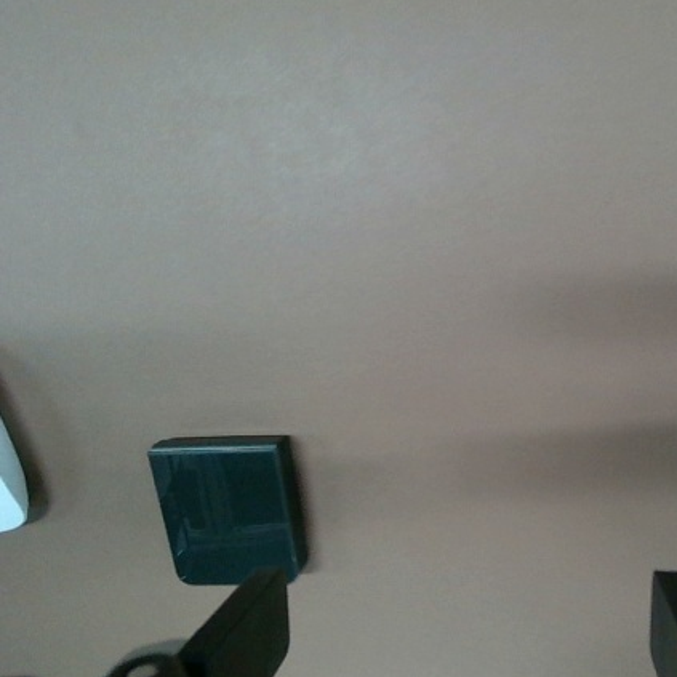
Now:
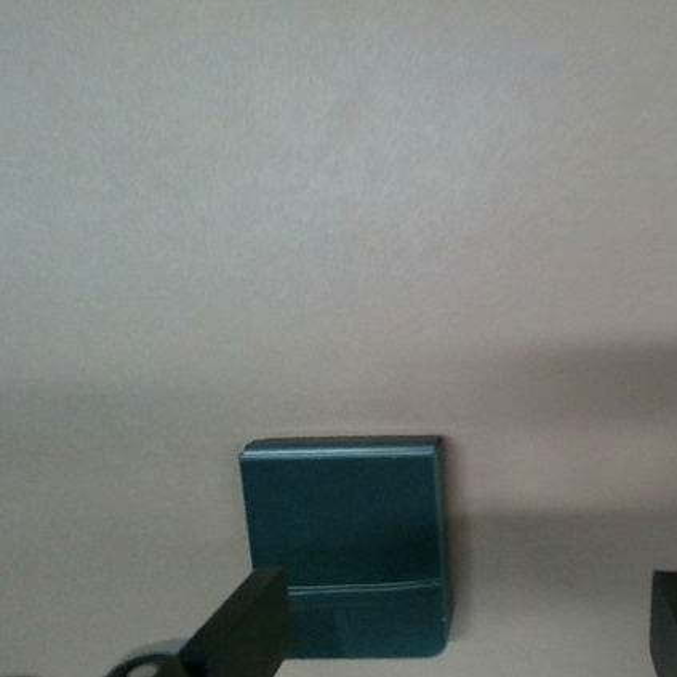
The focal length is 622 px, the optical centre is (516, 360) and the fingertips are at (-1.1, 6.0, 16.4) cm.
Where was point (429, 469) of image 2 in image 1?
[272, 460]
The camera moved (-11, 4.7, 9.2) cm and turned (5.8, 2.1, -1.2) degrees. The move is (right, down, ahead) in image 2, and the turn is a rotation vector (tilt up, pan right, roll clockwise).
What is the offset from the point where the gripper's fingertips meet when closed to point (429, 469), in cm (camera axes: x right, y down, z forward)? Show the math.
Match in image 1: (272, 460)
Lens distortion: small
With the camera's turn undone = (272, 460) rotated by (-5.8, -2.1, 1.2) degrees = (237, 522)
Shift in x = 237 − 429 = -192 px
Pixels from centre = 237 − 516 = -279 px
Depth = (focal length × move right − pixels from centre × move ahead) / shift = (622 × (-11) − (-279) × 9.2) / (-192) = (-6842 − (-2566.8)) / (-192) = -4275.2 / (-192) = 22.3 cm
Right of the camera = (x − centre x) × depth / focal length = (429 − 516) × 22.3 / 622 = -3.1 cm
Down from the camera = (y − centre y) × depth / focal length = (469 − 360) × 22.3 / 622 = 3.9 cm
From the fingertips = (right, down, depth) − fingertips = (-3.1, 3.9, 22.3) − (-1.1, 6.0, 16.4) = (-2.0, -2.1, 5.9) cm
Is that point where the fingertips would close? no
